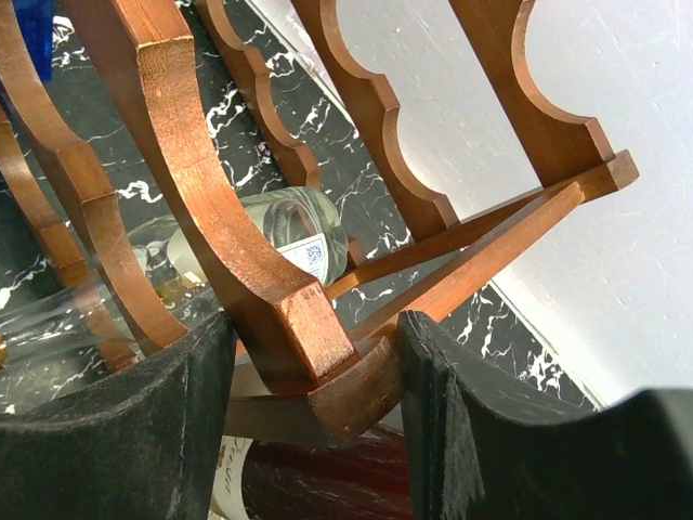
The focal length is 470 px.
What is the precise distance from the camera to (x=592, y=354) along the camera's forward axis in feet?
2.040

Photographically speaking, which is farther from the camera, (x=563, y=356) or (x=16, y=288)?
(x=563, y=356)

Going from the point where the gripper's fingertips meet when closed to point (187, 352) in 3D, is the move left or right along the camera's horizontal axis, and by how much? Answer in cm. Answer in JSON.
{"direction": "left", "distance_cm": 2.6}

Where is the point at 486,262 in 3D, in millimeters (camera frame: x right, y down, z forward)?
(56, 1, 189)

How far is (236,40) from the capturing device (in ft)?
1.372

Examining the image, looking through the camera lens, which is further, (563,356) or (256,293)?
(563,356)

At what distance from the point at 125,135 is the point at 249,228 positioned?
0.295m

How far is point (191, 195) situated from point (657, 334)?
0.600 meters

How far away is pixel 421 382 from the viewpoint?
111mm

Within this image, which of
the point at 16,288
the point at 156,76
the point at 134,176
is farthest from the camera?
the point at 134,176

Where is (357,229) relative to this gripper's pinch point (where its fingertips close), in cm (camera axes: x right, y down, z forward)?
(2.0, -5.1, 33.3)

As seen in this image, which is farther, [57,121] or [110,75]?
[57,121]

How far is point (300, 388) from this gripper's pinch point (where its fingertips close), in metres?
0.036

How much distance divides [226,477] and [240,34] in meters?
0.398

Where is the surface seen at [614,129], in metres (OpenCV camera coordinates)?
(0.241, -0.117, 0.421)

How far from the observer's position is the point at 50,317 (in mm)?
262

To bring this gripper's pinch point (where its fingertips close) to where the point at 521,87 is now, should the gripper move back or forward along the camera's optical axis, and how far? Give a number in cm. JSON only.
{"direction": "forward", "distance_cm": 10.4}

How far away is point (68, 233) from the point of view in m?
0.296

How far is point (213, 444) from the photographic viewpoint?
0.119 m

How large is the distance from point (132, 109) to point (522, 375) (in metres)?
0.553

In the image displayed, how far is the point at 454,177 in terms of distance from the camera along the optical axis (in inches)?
21.07

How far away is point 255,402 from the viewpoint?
0.130m

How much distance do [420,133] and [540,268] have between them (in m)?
0.218

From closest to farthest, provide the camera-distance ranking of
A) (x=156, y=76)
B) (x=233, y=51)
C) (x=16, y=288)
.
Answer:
(x=156, y=76), (x=16, y=288), (x=233, y=51)

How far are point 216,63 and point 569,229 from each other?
0.401 m

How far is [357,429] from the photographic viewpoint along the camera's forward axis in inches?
4.51

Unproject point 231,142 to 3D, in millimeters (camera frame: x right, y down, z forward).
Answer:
(-104, -105, 422)
